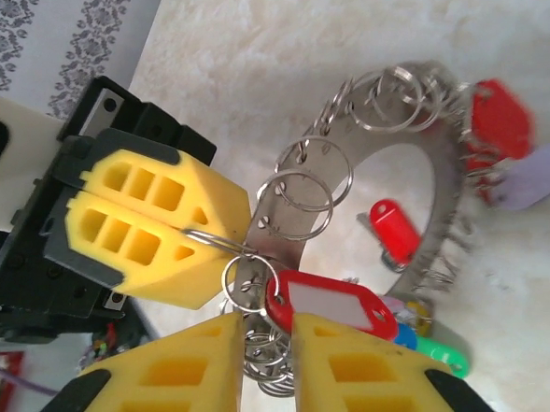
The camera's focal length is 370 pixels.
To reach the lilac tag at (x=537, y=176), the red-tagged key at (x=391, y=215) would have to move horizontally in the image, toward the right.
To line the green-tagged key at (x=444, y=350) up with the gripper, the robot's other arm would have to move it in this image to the left.
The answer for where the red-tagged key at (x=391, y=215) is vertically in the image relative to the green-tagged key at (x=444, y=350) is up.
